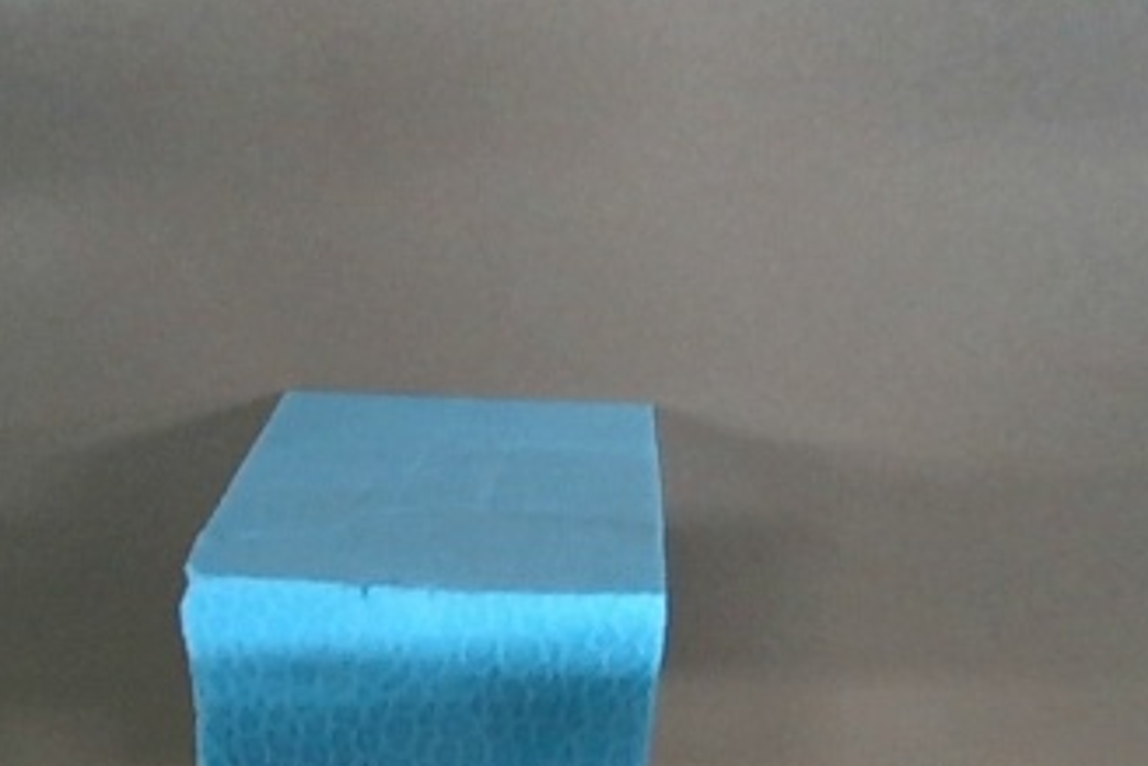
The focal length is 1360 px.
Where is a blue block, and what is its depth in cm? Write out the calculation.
Position in the image: (428, 575)
Opposite edges: (194, 679), (653, 695)
Span in pixels = sqrt((653 - 194)^2 + (695 - 679)^2) = 459 px
True span ≈ 5.2 cm
Depth = focal length * true span / span in pixels = 1360 * 5.2 / 459 = 15.4 cm
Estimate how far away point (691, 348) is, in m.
0.21
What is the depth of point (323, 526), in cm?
16.5
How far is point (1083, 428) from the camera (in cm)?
21.4
